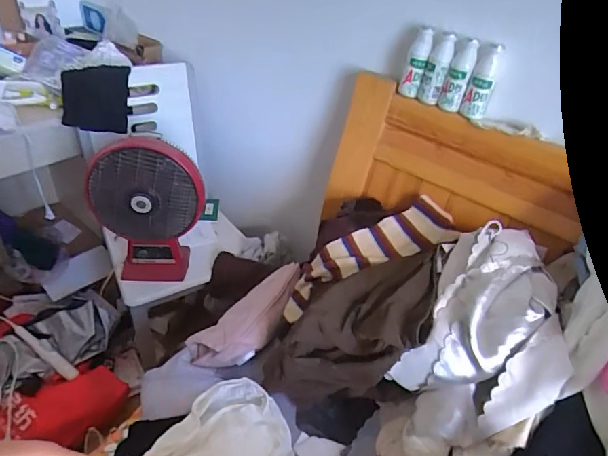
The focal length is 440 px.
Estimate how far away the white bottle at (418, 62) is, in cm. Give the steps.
Endpoints: (427, 26), (404, 96)
True size: about 16.0 cm
Size in the image = sqrt((427 - 404)^2 + (96 - 26)^2) = 74 px
Depth = focal length * true size / size in the image = 440 * 16.0 / 74 = 95.1 cm
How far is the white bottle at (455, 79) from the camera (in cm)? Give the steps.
Endpoints: (471, 38), (445, 111)
True size: about 16.0 cm
Size in the image = sqrt((471 - 445)^2 + (111 - 38)^2) = 77 px
Depth = focal length * true size / size in the image = 440 * 16.0 / 77 = 91.4 cm
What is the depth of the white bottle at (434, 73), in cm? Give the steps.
Endpoints: (449, 31), (424, 103)
True size: about 16.2 cm
Size in the image = sqrt((449 - 424)^2 + (103 - 31)^2) = 76 px
Depth = focal length * true size / size in the image = 440 * 16.2 / 76 = 93.8 cm
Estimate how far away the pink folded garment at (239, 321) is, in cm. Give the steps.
Endpoints: (190, 359), (299, 275)
True size: about 31.7 cm
Size in the image = sqrt((299 - 190)^2 + (359 - 275)^2) = 138 px
Depth = focal length * true size / size in the image = 440 * 31.7 / 138 = 101.1 cm
